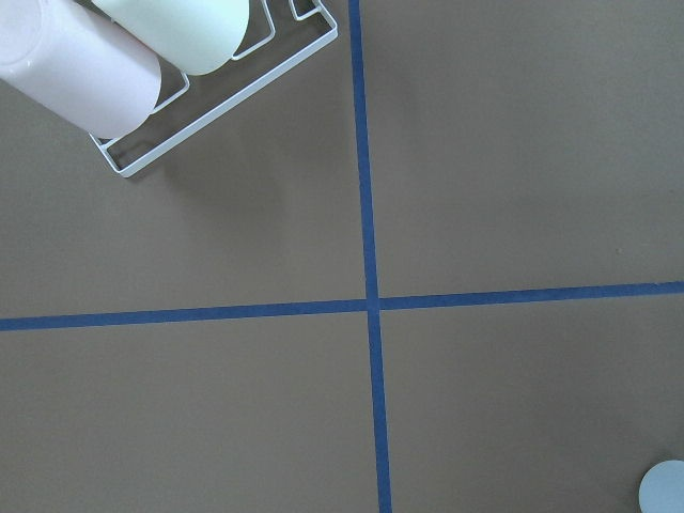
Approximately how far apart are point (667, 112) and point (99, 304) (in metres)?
0.507

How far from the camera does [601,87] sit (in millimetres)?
430

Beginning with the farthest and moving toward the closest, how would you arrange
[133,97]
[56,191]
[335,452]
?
[56,191], [335,452], [133,97]

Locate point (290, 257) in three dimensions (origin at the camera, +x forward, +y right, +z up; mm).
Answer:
(414, -44, 2)

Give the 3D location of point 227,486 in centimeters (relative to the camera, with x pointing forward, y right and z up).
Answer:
(39.1, -9.1, -17.9)

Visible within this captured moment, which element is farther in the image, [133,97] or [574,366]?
[574,366]

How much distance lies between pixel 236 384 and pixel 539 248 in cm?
27.2

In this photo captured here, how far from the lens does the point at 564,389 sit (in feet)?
1.301

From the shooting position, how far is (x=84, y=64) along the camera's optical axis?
0.299 meters

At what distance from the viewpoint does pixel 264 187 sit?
0.422m

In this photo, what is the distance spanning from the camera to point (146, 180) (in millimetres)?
424

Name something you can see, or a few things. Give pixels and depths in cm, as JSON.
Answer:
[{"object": "cup rack", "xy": [222, 108], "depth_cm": 42.4}]

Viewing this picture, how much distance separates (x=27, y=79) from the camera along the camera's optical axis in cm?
28.4

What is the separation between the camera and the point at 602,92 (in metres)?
0.429

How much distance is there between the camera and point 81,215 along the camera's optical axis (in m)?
0.421

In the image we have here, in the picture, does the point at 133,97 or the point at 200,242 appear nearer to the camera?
the point at 133,97

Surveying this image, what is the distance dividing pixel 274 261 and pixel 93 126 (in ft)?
0.537

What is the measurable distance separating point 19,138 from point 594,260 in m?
0.501
